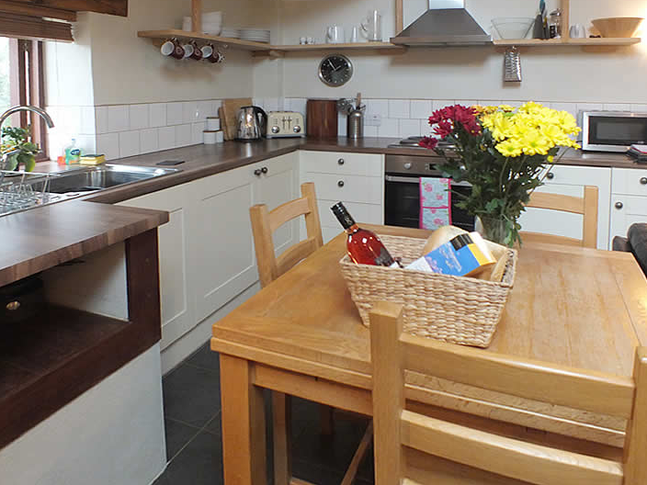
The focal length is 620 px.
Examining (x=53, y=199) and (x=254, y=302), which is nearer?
(x=254, y=302)

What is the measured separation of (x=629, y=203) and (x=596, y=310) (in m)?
2.21

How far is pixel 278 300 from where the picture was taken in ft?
4.58

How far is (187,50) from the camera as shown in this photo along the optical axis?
10.9ft

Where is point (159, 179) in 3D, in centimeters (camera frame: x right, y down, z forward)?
(-65, -25, 244)

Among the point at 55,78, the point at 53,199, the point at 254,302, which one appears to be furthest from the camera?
the point at 55,78

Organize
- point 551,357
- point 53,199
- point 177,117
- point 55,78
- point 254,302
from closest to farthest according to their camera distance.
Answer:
1. point 551,357
2. point 254,302
3. point 53,199
4. point 55,78
5. point 177,117

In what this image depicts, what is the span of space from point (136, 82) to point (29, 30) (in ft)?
2.24

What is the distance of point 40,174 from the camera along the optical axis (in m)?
2.10

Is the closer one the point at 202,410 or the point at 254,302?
the point at 254,302

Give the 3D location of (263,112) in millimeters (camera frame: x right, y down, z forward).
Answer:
(-406, -876, 4168)

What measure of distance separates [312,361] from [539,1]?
3458mm

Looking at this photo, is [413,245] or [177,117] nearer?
[413,245]

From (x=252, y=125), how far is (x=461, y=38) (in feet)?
4.58

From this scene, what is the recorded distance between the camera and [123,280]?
180 cm

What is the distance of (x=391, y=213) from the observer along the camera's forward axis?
3.84 meters

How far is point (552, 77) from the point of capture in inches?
155

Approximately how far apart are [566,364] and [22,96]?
259 centimetres

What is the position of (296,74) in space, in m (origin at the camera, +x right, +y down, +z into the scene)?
(-0.20, -1.23, 4.53)

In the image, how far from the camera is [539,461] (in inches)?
32.3

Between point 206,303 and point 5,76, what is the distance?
134cm

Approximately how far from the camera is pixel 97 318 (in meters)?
1.84

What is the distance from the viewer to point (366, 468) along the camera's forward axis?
2011 mm
